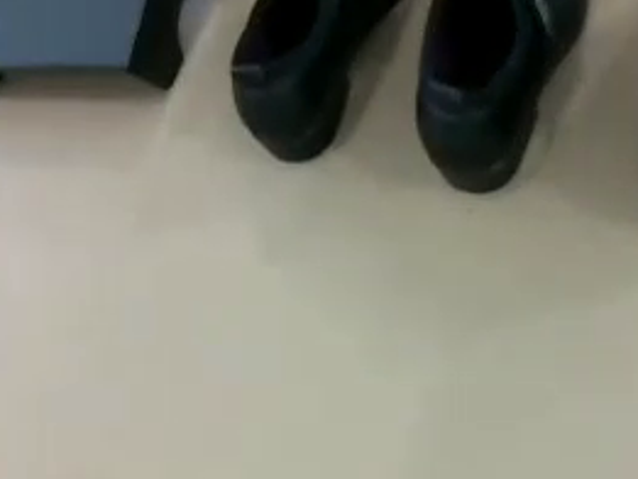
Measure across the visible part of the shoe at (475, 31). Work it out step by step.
Real size ≈ 9.0 cm
Edges: (430, 11), (553, 66)
Size in pixels = √((553 - 430)² + (66 - 11)²) = 135 px
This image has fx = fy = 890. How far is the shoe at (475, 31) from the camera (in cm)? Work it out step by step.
Depth = focal length · real size / size in pixels = 890 · 9.0 / 135 = 59.3 cm
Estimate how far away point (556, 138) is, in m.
0.609
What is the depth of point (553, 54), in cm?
58.3
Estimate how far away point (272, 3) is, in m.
0.618
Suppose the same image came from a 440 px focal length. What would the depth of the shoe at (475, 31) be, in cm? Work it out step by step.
Depth = focal length · real size / size in pixels = 440 · 9.0 / 135 = 29.3 cm
